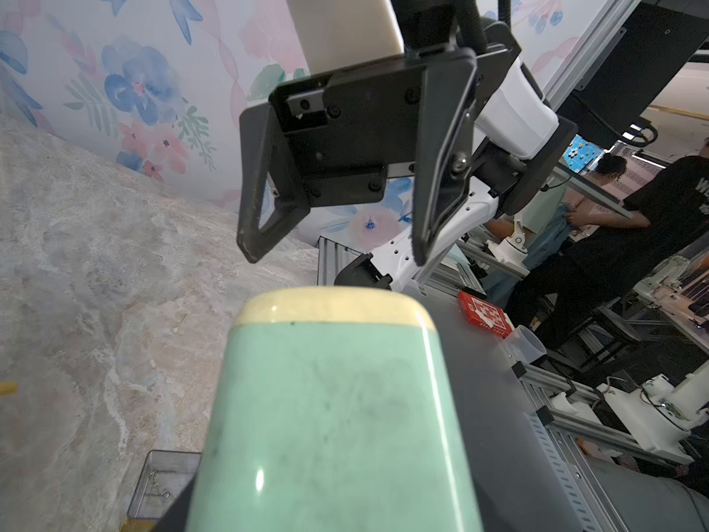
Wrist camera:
For this image, determine the depth of point x=149, y=45.
Answer:
0.524 metres
Tell me the distance between the camera and point x=405, y=130.
Answer:
0.158 metres
Compare the depth of point x=48, y=511 and point x=157, y=167. Which is farther?
Answer:
point x=157, y=167
Guess how far point x=55, y=301 is from the lens.
Answer:
0.333 metres
I wonder if point x=229, y=93 is further away from the camera than point x=65, y=253.
Answer:
yep
